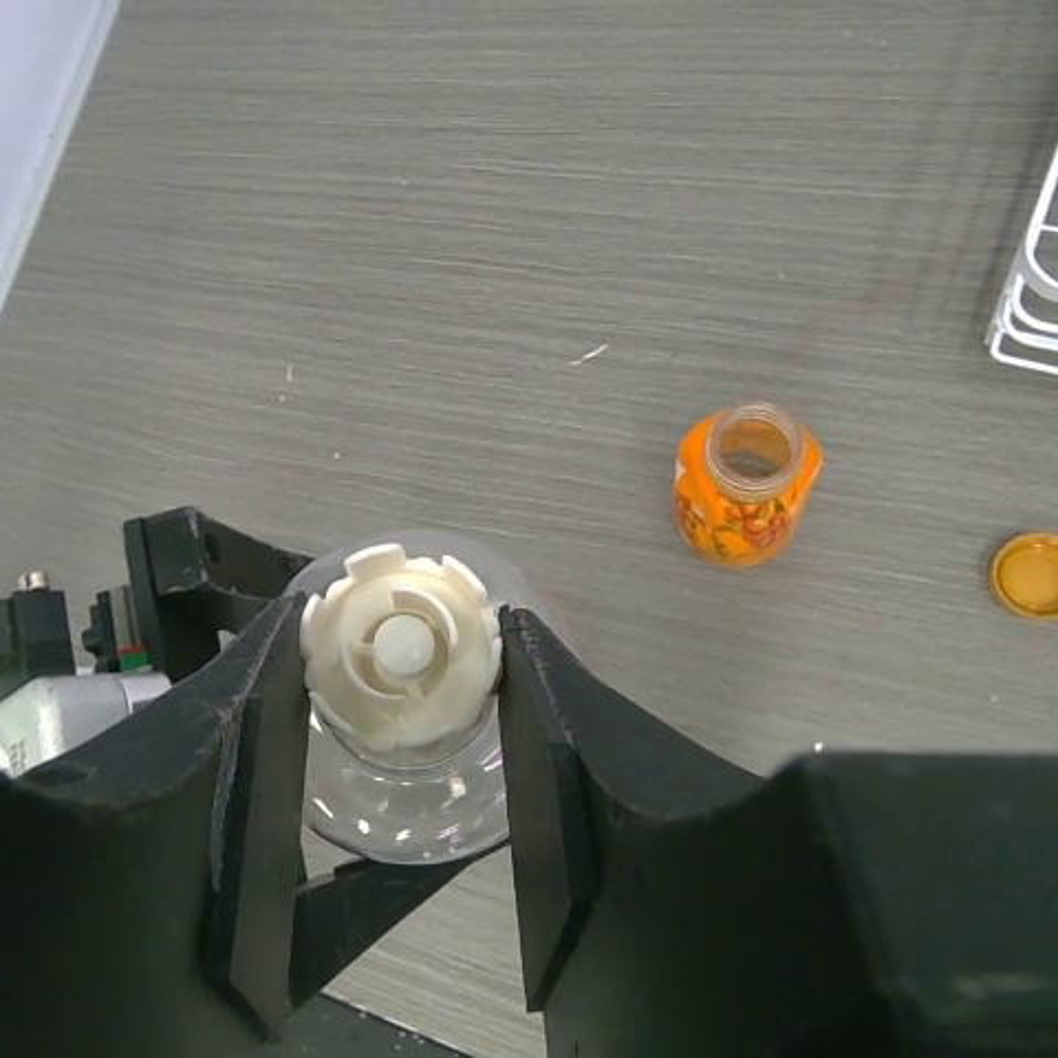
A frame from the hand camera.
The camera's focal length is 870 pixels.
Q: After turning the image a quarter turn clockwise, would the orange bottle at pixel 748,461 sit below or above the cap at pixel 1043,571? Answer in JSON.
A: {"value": "above"}
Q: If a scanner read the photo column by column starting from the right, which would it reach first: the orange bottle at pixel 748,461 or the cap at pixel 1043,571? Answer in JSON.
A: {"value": "the cap"}
